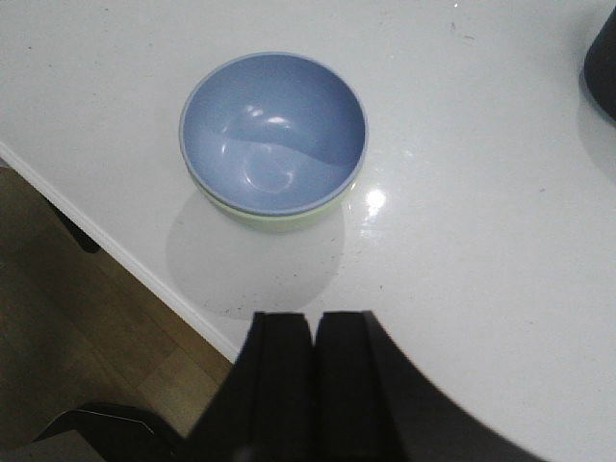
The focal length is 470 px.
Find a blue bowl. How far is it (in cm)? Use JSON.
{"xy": [272, 129], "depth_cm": 40.1}
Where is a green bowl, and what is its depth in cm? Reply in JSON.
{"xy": [265, 221], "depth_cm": 32.6}
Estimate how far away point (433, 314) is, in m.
0.351
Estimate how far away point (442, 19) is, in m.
0.515
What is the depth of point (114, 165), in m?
0.411
